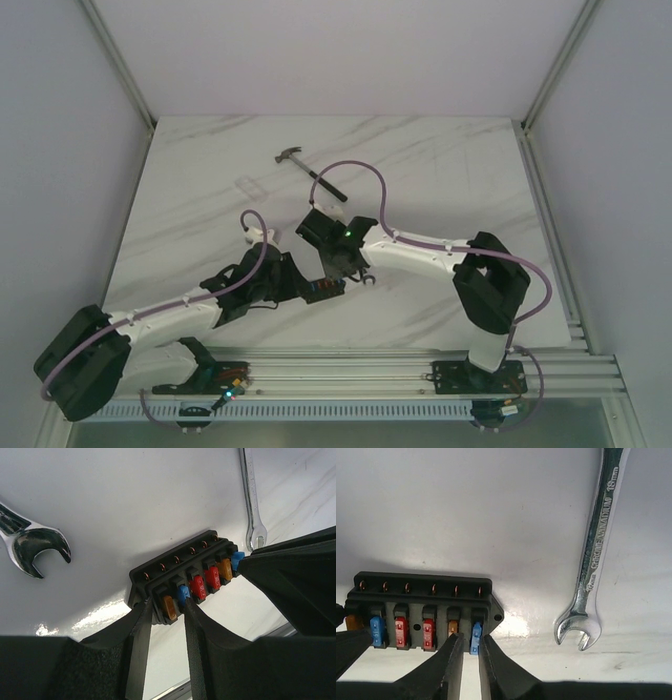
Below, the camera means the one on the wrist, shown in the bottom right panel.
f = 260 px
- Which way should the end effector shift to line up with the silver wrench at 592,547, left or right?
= right
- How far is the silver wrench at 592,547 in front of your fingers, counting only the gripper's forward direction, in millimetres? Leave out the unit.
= 54
